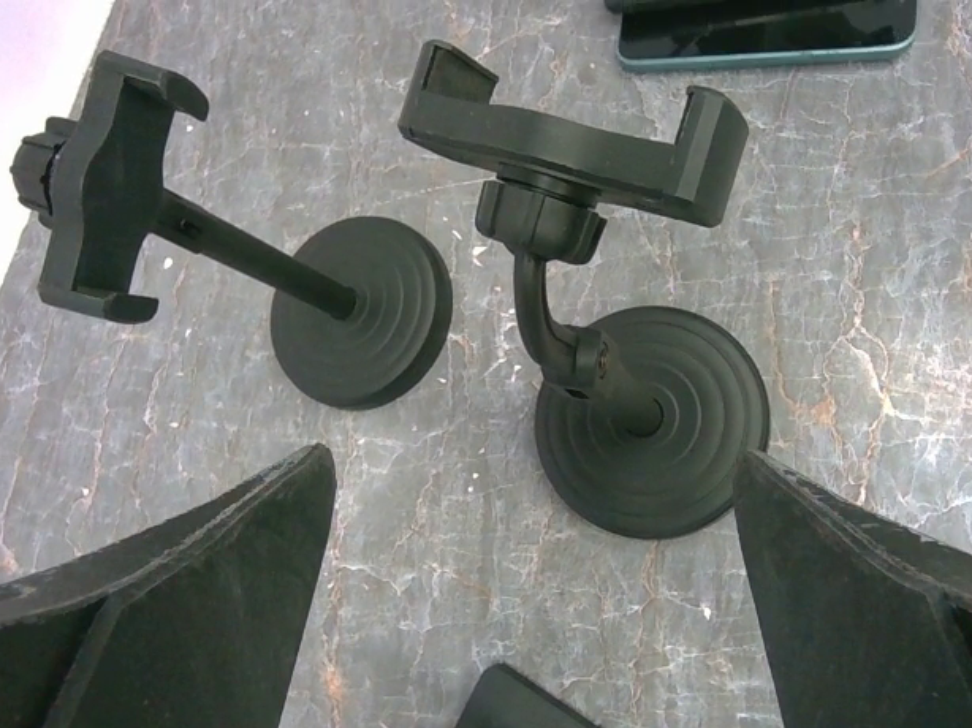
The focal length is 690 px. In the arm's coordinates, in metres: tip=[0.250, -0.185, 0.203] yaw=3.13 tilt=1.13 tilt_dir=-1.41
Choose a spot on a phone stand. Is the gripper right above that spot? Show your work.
Phone stand: pixel (361, 304)
Where the gripper would land: (672, 501)
Error right in the image ≈ -0.165 m
Error up in the image ≈ 0.110 m
Image right, in the arm's axes = (cos(yaw), sin(yaw)) = (cos(3.13), sin(3.13)) = (-1.000, 0.012)
Image up, in the arm's axes = (-sin(yaw), cos(yaw)) = (-0.012, -1.000)
Move = error right * image right + error up * image up = -0.165 * (-1.000, 0.012) + 0.110 * (-0.012, -1.000) = (0.164, -0.112) m
New position = tip + move = (0.250, -0.185) + (0.164, -0.112) = (0.414, -0.297) m
Length of the move = sqrt(0.164^2 + (-0.112)^2) = 0.199 m
Lined up (within 0.02 m)? 0.199 >= 0.02, so no
